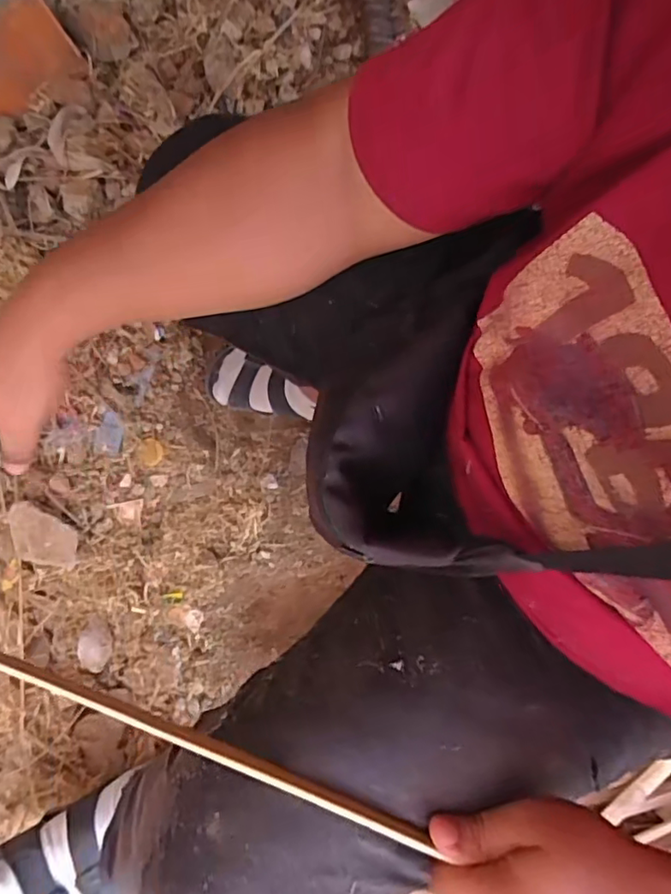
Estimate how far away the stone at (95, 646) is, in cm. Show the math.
Edge pixels: (95, 619), (95, 674)
Physical size ≈ 7.2 cm
Size in pixels = 674 - 619 = 55 px
Focal length ≈ 570 px
Distance from the camera = focal length × physical size / size in pixels = 570 × 7.2 / 55 = 74.6 cm
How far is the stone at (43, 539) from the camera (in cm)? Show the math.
Edge pixels: (7, 520), (77, 559)
Physical size ≈ 10.6 cm
Size in pixels = √((77 - 7)² + (559 - 520)²) = 80 px
Distance from the camera = focal length × physical size / size in pixels = 570 × 10.6 / 80 = 75.5 cm
